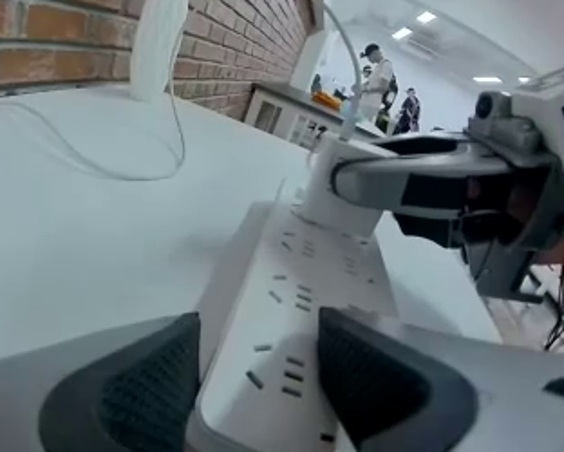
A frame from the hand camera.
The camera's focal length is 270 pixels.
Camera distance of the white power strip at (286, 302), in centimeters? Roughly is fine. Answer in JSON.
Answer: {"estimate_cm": 12}
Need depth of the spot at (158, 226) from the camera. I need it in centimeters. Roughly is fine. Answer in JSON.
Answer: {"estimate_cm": 18}
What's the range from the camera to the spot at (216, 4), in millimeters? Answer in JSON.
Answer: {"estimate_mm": 586}
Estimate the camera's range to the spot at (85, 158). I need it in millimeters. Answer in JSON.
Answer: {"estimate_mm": 204}
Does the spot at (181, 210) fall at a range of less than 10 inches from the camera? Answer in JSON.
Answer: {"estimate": true}
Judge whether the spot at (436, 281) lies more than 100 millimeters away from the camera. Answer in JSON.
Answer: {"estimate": true}
